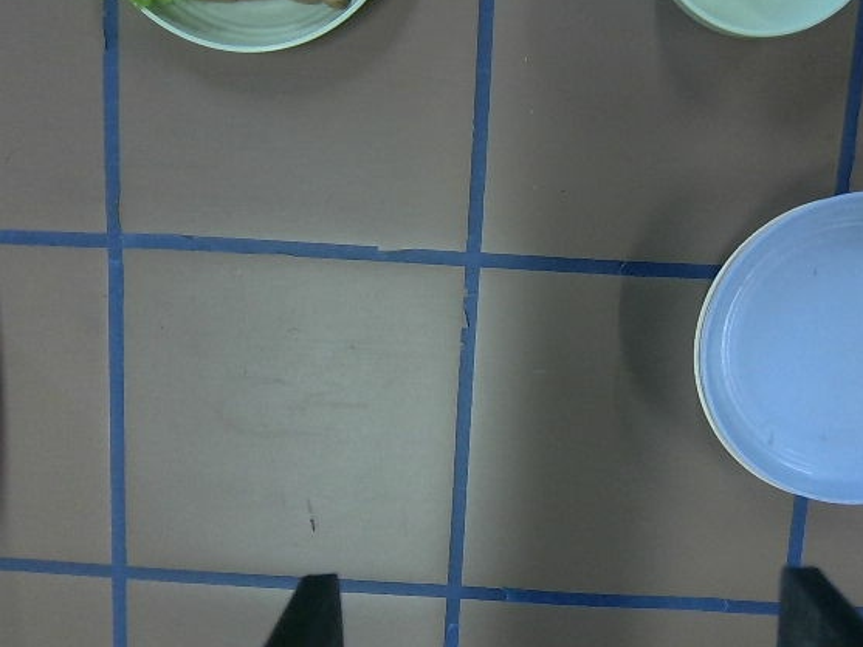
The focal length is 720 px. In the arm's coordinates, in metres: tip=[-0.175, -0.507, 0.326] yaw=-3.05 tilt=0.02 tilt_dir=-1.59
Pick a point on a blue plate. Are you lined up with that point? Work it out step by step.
Blue plate: pixel (845, 345)
Where the gripper would land: (521, 365)
Offset right in the image: about 0.219 m
Offset up in the image: about 0.009 m
Image right, in the arm's axes = (cos(yaw), sin(yaw)) = (cos(-3.05), sin(-3.05)) = (-0.996, -0.091)
Image up, in the arm's axes = (-sin(yaw), cos(yaw)) = (0.091, -0.996)
Move = offset right * image right + offset up * image up = 0.219 * (-0.996, -0.091) + 0.009 * (0.091, -0.996) = (-0.217, -0.029) m
New position = tip + move = (-0.175, -0.507) + (-0.217, -0.029) = (-0.392, -0.536) m
Distance to move = sqrt((-0.217)^2 + (-0.029)^2) = 0.219 m
Lined up (within 0.02 m)? 0.219 >= 0.02, so no
